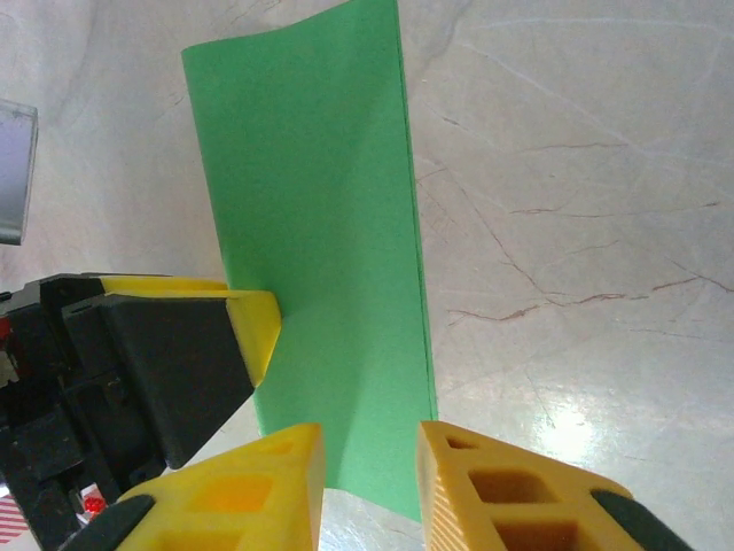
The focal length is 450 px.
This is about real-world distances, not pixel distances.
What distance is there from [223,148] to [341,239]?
0.073m

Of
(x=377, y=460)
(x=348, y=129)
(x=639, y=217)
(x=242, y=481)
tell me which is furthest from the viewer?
(x=377, y=460)

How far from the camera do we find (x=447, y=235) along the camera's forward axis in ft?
0.474

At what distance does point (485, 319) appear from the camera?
0.474 ft

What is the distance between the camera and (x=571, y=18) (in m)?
0.109

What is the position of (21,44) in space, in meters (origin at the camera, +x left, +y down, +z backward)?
(0.218, -0.149, -0.286)

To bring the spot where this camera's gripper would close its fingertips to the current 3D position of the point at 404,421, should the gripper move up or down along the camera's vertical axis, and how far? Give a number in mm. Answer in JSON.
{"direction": "down", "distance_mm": 22}

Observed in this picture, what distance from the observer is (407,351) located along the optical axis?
6.55 inches

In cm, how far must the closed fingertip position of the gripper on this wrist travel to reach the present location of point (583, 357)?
7.3

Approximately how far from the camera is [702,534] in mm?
123

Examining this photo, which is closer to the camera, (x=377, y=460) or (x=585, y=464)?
(x=585, y=464)

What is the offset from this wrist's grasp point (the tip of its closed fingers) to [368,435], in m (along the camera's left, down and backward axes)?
(-0.001, 0.032, -0.098)

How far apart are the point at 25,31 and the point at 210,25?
18.2 centimetres

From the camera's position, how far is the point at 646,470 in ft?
0.416

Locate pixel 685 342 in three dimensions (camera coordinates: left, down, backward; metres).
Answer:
(-0.082, 0.017, -0.113)

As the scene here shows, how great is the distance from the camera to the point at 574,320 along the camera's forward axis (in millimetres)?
128

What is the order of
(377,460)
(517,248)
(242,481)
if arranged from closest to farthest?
(242,481), (517,248), (377,460)

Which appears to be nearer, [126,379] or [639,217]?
[639,217]

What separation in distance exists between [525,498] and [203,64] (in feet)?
0.646

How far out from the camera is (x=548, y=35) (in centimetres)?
11.3

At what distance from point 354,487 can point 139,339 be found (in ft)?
0.401

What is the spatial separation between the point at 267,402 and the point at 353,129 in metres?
0.143

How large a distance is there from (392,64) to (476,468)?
0.119m

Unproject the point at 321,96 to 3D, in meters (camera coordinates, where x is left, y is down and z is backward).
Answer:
(0.014, -0.064, -0.159)

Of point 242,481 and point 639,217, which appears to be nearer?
point 242,481

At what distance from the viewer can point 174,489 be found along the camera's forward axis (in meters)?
0.066

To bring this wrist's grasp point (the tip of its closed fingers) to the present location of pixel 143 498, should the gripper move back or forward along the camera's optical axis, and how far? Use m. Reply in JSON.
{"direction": "back", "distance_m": 0.029}
